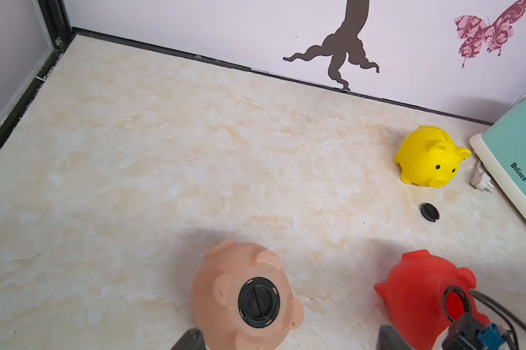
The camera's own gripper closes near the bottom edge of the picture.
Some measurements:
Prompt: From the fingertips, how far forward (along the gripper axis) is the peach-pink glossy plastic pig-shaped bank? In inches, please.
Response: 5.4

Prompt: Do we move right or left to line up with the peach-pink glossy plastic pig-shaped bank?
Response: left

